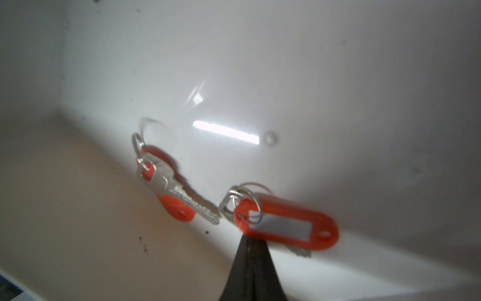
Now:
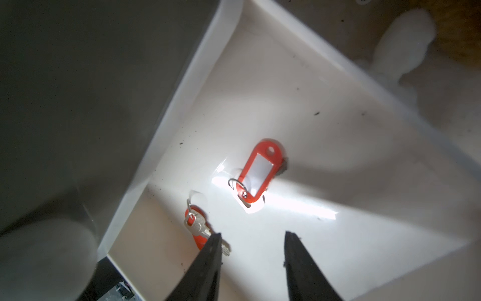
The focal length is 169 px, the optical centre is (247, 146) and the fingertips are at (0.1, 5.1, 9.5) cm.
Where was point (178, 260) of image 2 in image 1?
[137, 232]
